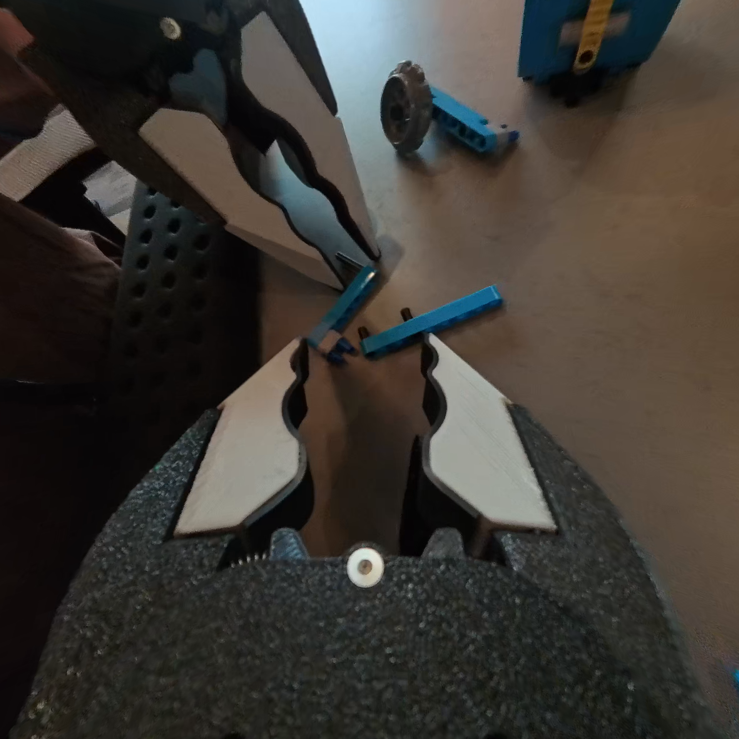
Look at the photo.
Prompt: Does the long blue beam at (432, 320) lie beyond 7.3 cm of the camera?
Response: yes

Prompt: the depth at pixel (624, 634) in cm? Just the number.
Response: 4.7

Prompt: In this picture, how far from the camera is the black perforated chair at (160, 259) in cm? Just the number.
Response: 20.0

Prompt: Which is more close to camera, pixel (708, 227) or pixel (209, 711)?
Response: pixel (209, 711)

